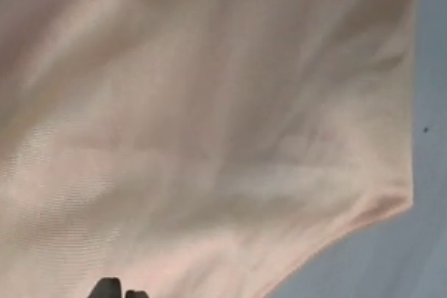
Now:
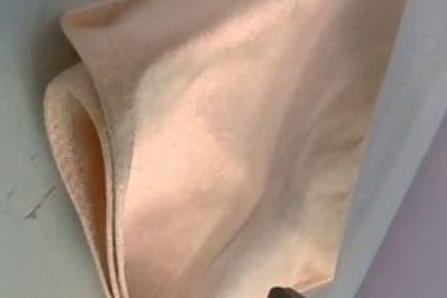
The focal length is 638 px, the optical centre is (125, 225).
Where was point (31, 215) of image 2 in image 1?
out of view
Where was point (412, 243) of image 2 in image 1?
out of view
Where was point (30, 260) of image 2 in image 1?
out of view
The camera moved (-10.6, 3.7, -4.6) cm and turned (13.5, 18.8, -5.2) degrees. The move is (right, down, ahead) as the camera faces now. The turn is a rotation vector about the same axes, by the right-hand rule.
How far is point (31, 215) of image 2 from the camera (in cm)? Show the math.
In image 1: out of view, so can't triangulate
Depth: about 15.7 cm
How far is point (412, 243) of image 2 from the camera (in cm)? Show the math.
In image 1: out of view, so can't triangulate
Depth: about 84.7 cm
